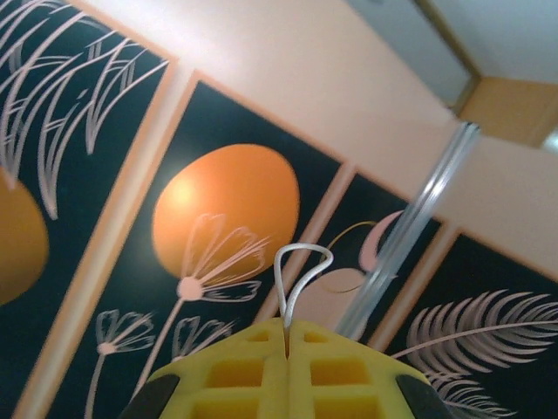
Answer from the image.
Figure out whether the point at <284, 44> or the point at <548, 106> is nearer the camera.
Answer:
the point at <284, 44>
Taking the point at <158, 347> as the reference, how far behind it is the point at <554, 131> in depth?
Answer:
1700 millimeters
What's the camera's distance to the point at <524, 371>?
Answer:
592 millimeters
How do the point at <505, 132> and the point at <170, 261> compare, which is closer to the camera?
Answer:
the point at <170, 261>
